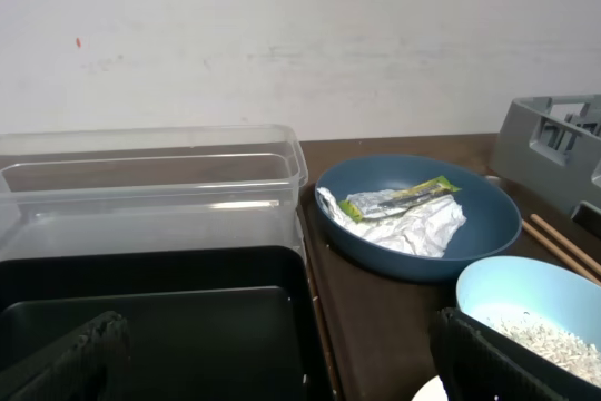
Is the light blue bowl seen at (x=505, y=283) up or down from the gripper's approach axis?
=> down
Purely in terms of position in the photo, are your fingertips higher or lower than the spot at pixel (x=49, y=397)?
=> higher
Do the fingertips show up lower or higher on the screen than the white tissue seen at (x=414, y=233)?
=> lower
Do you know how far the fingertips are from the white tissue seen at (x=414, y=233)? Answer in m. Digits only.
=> 0.297
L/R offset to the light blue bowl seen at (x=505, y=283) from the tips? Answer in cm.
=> right by 19.0
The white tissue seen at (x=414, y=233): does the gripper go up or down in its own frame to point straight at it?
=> down
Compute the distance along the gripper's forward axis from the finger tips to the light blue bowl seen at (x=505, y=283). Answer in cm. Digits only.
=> 16.8
